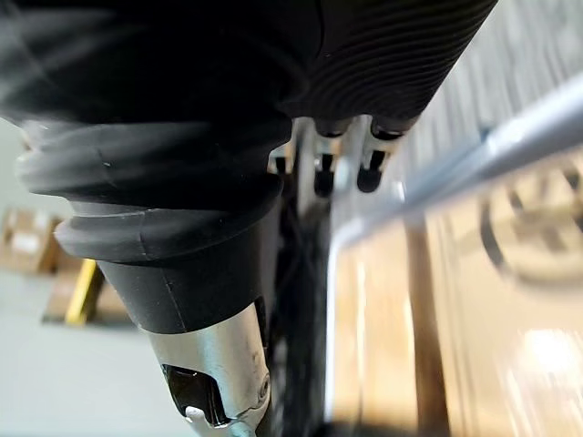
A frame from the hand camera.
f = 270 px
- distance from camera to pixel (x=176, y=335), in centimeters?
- 8.5 cm
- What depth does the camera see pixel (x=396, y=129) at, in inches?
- 4.9 in
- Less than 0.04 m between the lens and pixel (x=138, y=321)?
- no
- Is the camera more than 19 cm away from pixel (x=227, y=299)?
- no
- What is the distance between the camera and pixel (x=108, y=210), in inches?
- 2.4 in
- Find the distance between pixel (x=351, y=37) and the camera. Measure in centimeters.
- 6.3 cm
